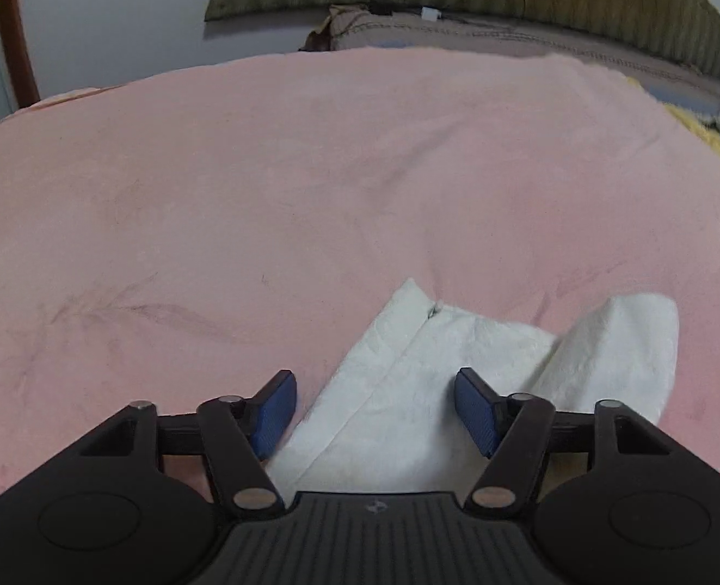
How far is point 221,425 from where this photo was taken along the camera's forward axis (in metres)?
0.083

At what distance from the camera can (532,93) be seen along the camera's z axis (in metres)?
0.376

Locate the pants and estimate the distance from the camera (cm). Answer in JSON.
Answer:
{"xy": [435, 361], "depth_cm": 14.7}

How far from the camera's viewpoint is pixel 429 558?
0.146 feet

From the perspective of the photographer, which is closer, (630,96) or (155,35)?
(630,96)

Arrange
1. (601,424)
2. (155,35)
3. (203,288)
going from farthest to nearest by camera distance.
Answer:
(155,35) → (203,288) → (601,424)

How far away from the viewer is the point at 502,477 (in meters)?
0.062

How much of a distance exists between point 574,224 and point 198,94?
38.6 centimetres

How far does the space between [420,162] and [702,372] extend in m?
0.227

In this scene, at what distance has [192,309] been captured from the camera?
0.610 ft

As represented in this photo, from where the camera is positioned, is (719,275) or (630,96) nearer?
(719,275)

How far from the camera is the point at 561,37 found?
97.5 centimetres

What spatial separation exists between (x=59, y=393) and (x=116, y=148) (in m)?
0.248

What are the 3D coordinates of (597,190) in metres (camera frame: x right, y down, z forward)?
(0.175, -0.075, 0.257)

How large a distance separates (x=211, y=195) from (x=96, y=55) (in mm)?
1370

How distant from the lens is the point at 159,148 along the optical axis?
0.300 meters

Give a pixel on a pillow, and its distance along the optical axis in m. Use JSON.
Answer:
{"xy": [435, 34], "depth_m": 0.800}

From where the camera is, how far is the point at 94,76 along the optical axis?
1.079 meters

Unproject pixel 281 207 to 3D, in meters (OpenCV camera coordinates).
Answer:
(-0.048, -0.051, 0.239)
